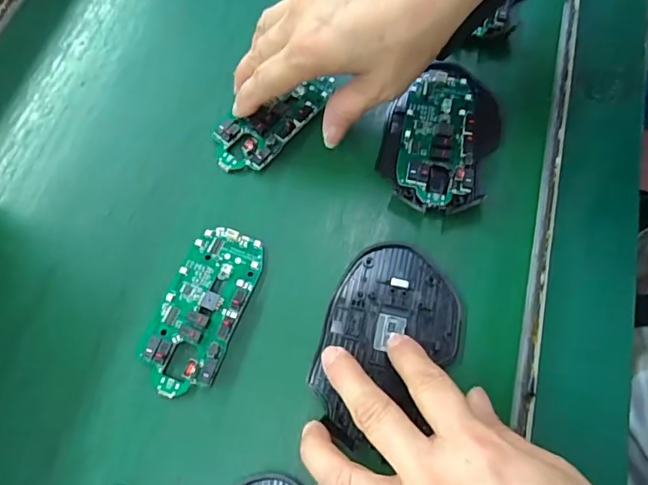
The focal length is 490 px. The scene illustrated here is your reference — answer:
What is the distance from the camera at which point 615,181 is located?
314 mm

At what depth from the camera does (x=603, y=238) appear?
30.9 cm

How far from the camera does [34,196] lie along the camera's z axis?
12.06 inches

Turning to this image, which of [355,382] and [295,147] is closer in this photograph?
[355,382]

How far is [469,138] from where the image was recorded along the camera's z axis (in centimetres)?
30.9

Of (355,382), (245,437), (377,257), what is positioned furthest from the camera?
(377,257)

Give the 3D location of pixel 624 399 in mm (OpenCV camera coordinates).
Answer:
(188, 98, 303)

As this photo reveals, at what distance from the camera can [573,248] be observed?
31.2 cm

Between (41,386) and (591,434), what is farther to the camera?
(591,434)

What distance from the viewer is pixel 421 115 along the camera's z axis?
0.322 m

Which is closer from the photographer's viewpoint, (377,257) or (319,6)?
(319,6)

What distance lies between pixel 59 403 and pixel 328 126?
0.222 meters

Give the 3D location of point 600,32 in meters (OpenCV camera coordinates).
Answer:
(0.201, -0.153, 0.353)

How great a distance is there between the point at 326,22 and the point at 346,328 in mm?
163

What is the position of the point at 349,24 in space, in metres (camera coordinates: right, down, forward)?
(0.013, -0.108, 0.239)

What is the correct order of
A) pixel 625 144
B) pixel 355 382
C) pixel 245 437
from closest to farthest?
1. pixel 355 382
2. pixel 245 437
3. pixel 625 144

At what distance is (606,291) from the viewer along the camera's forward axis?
0.312 meters

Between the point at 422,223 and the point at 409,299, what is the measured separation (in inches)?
2.05

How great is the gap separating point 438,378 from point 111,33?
324 mm

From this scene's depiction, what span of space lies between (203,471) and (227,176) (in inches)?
6.80

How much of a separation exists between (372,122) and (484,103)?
0.078 m

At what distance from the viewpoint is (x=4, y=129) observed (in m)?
0.322

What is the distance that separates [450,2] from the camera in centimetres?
23.0
